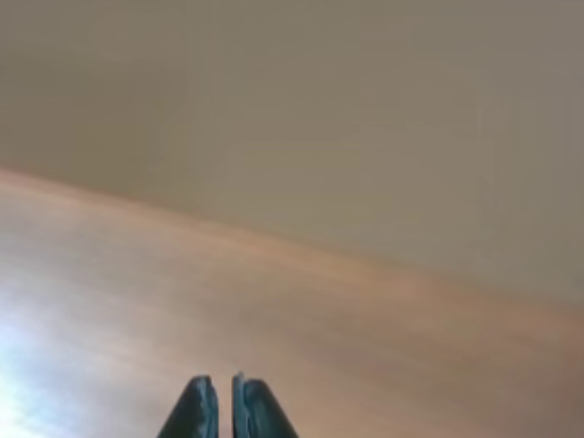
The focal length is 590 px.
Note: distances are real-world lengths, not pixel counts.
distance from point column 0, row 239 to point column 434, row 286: 17in.
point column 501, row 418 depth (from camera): 19in.
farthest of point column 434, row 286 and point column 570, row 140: Point column 434, row 286.
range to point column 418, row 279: 22in.
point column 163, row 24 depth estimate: 16in.
